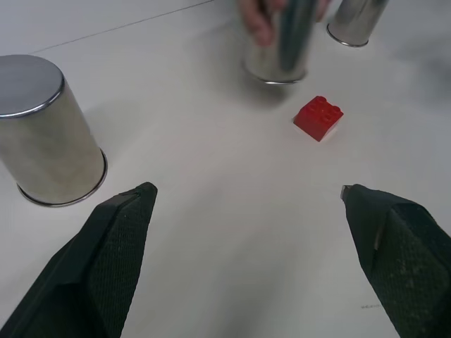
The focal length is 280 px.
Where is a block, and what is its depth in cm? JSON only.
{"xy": [317, 119], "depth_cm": 25.9}
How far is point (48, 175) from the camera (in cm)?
17.7
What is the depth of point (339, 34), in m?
0.378
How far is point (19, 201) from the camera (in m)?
0.191
